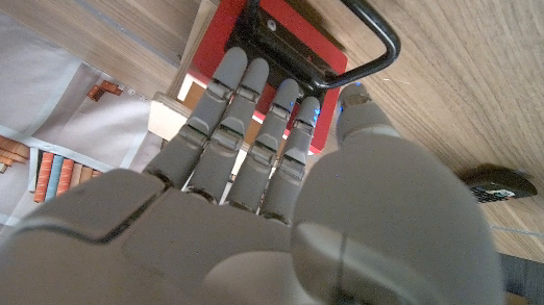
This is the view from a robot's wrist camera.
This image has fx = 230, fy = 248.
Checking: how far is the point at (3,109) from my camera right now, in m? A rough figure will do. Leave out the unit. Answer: 0.43
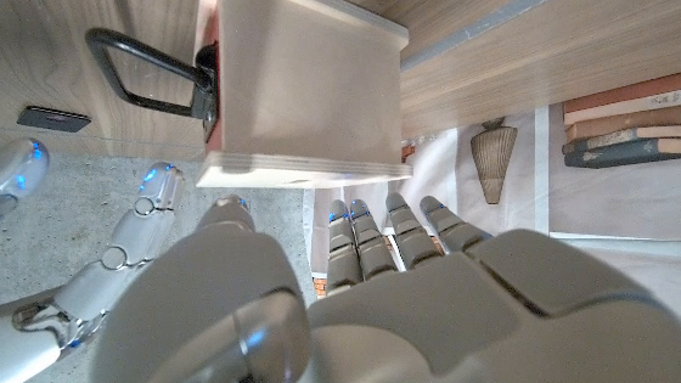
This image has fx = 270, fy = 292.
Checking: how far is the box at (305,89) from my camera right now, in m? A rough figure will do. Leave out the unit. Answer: 0.17
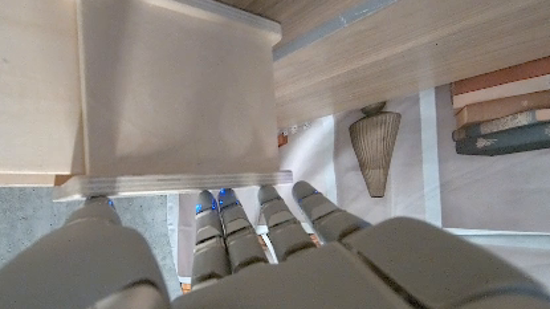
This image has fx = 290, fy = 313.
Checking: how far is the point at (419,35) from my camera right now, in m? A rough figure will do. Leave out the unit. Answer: 0.24
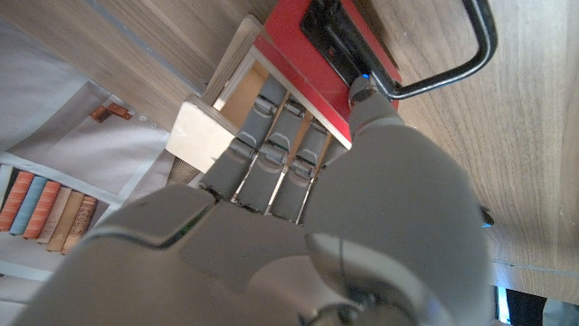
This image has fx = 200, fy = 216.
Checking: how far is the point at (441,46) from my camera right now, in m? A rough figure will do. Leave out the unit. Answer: 0.16
